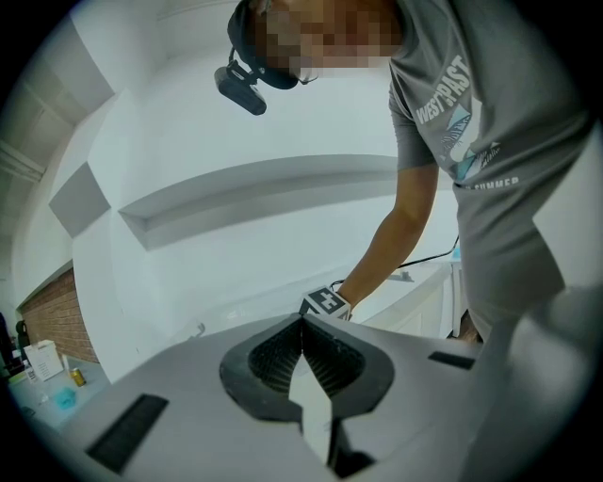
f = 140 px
Query: Quick one: depth of the surface at <293, 174>, in inches? Return JSON.
Result: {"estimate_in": 22.4}
Query: Depth reading at the surface at <318, 120>, in inches? Return JSON.
Result: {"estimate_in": 18.2}
Query: Is the surface at <368, 267> at less than 6 inches from the camera? Return JSON.
Result: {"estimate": false}
Query: Give me the depth of the surface at <261, 265>. (Unit: inches) Return JSON.
Result: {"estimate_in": 21.9}
Query: How much farther away does the surface at <272, 218> sit than the surface at <197, 174>, in inches? Return JSON.
Result: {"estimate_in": 8.4}
Query: What distance separates the surface at <264, 214> from the camera, in inches? Return JSON.
Result: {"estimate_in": 22.4}
